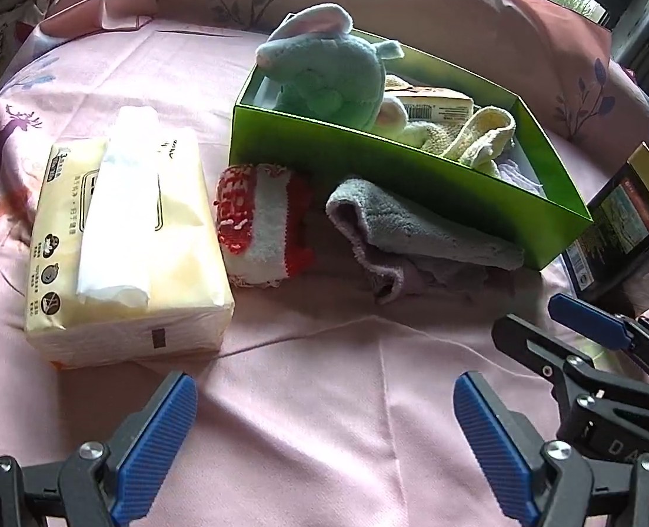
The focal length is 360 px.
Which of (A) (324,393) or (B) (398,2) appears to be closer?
(A) (324,393)

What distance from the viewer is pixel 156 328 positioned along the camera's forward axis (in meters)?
0.13

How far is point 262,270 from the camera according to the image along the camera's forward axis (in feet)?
0.61

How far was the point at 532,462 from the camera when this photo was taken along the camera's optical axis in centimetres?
6.4

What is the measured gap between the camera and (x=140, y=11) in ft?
1.21

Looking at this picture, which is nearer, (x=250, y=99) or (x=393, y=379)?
(x=393, y=379)

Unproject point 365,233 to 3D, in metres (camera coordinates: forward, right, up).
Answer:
(0.190, 0.022, 0.016)

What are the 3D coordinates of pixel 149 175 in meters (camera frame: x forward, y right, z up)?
(0.152, -0.082, 0.042)

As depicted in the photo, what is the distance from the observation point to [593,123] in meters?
0.52

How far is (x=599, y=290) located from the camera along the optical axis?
0.851ft

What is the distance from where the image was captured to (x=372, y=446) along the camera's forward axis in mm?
162

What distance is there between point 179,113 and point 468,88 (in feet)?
0.98

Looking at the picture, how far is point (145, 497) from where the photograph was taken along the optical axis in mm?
66

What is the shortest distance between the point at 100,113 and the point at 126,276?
0.21m

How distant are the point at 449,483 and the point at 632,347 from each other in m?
0.13

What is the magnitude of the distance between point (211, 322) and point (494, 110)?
0.23 meters

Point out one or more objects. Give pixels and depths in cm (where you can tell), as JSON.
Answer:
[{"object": "yellow cloth", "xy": [481, 136]}, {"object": "green box", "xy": [387, 171], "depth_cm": 21.2}, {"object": "yellow tissue pack", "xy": [126, 252], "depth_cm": 12.4}, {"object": "blue-green plush toy", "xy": [328, 65], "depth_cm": 20.1}, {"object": "folded grey towel", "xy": [405, 224], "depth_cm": 19.5}]

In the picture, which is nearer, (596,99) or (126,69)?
(126,69)
